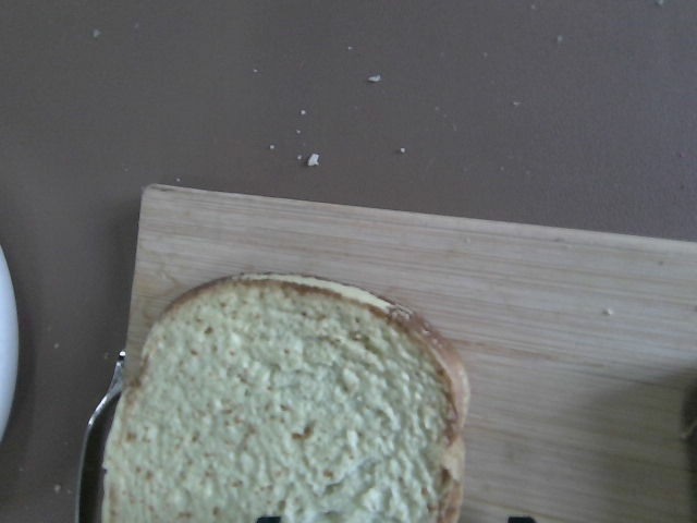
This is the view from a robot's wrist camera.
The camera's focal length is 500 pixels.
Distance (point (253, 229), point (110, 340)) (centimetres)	8.4
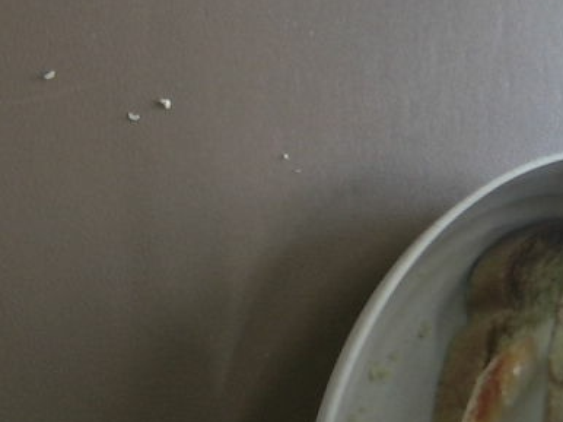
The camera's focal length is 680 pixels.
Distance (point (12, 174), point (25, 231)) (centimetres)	1.3
